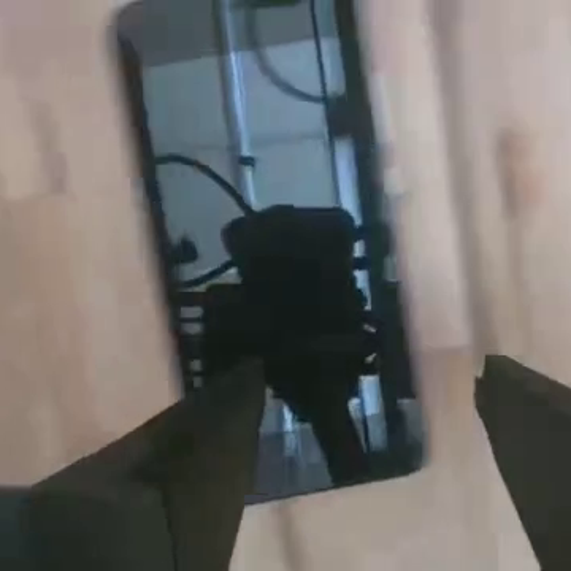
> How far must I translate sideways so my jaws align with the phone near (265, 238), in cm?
Left by 2.7 cm
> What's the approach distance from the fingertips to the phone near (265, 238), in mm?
~48 mm
